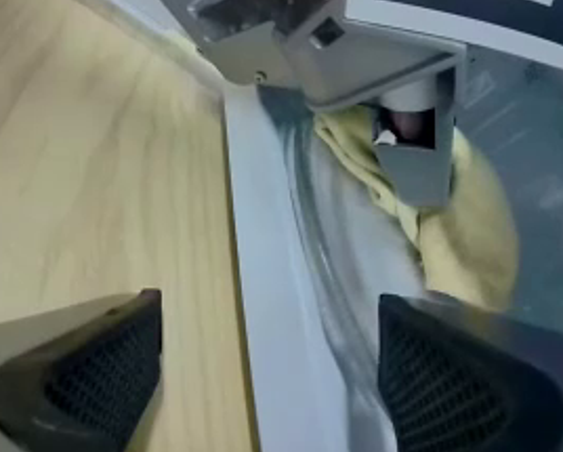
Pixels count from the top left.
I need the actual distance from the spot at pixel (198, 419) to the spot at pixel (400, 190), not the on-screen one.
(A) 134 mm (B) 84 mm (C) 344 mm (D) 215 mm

A

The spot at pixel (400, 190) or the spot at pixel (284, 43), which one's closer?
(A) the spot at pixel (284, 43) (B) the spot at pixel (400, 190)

A

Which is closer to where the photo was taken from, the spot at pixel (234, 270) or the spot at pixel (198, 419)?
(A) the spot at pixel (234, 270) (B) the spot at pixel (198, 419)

B

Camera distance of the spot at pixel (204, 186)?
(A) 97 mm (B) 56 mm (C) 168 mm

C

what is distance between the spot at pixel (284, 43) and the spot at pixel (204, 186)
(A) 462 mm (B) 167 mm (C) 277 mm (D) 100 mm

D

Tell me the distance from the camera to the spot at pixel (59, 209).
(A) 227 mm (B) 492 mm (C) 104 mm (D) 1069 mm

C

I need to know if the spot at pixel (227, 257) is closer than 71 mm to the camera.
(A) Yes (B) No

B

